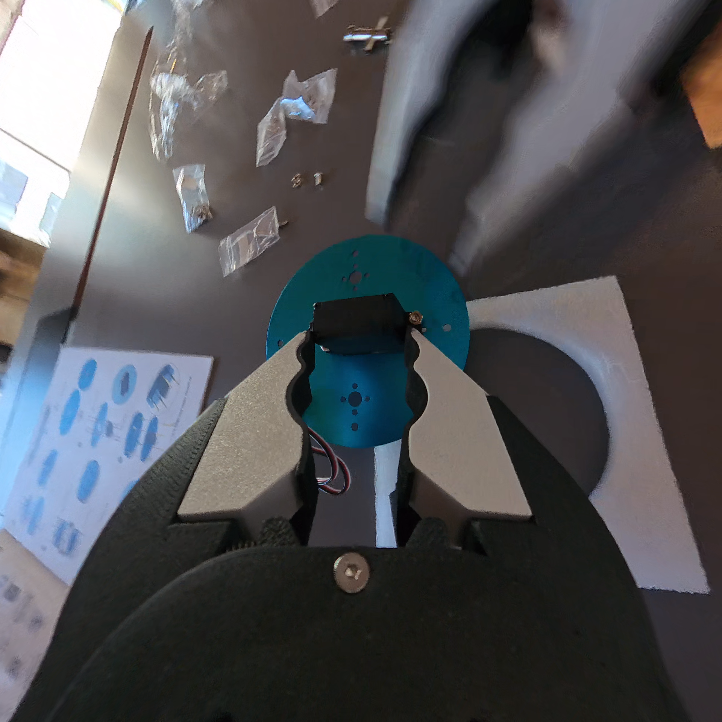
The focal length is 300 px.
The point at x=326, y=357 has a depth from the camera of 16.9 centimeters.
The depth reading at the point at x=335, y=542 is 17.0 centimeters.
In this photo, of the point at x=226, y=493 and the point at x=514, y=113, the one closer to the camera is the point at x=226, y=493.
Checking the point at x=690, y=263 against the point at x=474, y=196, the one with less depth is the point at x=690, y=263.
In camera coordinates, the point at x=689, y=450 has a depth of 11.6 centimeters.
